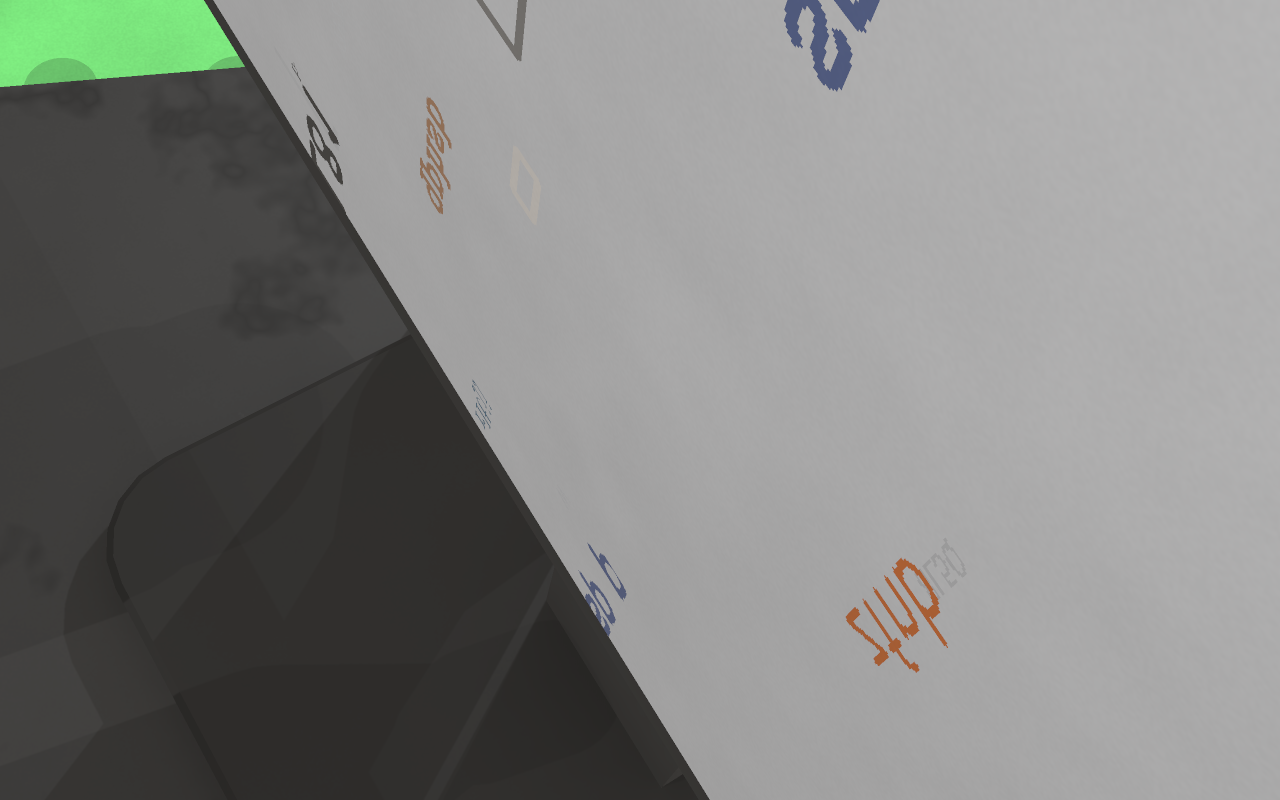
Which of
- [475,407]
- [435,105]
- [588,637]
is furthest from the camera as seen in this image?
[588,637]

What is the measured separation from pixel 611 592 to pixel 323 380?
0.502 ft

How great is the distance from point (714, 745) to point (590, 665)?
0.377 ft

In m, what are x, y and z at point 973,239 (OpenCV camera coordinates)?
(0.028, -0.013, 0.132)

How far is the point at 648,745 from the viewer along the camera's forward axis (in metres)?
0.38

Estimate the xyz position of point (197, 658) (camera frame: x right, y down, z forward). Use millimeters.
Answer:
(-108, 63, 391)

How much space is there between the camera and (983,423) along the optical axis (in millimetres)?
145

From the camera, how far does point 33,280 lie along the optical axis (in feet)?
1.42

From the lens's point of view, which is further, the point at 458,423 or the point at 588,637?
the point at 458,423

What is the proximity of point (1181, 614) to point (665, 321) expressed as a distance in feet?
0.29

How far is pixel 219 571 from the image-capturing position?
1.311 feet

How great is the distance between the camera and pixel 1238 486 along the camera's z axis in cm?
11.6

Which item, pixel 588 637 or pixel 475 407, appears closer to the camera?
pixel 475 407

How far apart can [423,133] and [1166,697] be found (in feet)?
0.54

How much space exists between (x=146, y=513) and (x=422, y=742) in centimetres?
9.1

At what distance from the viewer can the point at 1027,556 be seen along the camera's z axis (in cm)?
15.0

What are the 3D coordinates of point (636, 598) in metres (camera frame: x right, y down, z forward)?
(-0.001, 0.035, 0.285)

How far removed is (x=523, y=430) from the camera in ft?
0.98

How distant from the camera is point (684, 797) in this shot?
39.2 cm

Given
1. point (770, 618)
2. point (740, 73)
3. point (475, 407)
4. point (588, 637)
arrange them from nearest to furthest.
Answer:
point (740, 73) → point (770, 618) → point (475, 407) → point (588, 637)

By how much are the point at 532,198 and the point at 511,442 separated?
0.09 metres

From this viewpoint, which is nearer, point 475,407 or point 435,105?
point 435,105

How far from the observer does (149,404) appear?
16.71 inches
